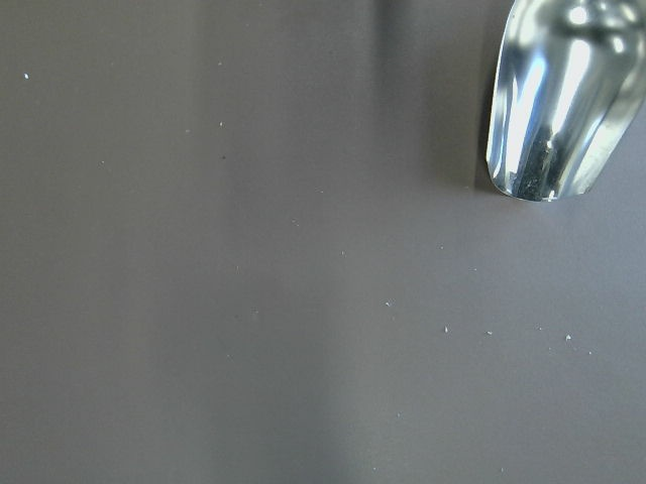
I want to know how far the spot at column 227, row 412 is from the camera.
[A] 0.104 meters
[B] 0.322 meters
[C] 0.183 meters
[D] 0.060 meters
B
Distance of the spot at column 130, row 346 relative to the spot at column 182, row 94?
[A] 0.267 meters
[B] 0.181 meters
B
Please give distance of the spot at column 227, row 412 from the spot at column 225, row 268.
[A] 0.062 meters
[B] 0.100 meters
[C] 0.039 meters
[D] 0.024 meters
B
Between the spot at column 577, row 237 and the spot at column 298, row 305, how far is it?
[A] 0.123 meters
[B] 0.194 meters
B
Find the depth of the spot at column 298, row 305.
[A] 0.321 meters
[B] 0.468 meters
A
